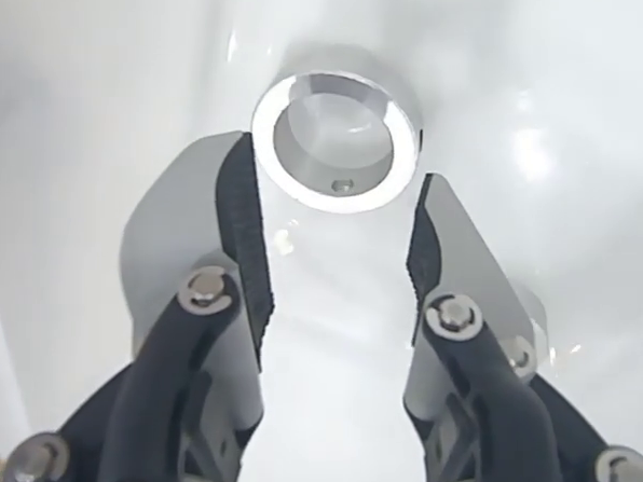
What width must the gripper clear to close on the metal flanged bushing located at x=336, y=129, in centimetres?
5.1 cm

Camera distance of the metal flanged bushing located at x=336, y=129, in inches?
6.5 in

